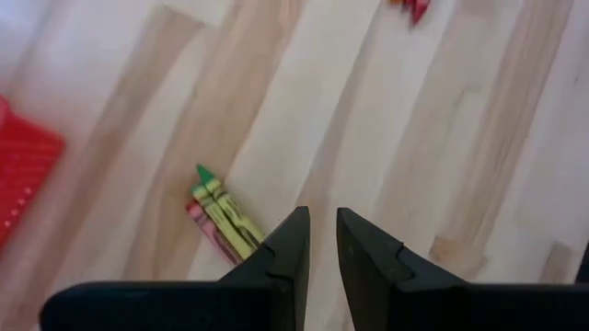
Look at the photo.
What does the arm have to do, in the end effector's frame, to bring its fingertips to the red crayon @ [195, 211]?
0.070 metres left, 0.029 metres down, 0.060 metres forward
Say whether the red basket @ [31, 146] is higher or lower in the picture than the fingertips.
higher
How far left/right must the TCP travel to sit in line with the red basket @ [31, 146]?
0.146 metres left
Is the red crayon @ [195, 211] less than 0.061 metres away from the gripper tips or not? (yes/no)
no
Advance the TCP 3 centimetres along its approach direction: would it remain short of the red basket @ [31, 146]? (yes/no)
yes
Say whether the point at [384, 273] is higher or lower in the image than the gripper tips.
lower
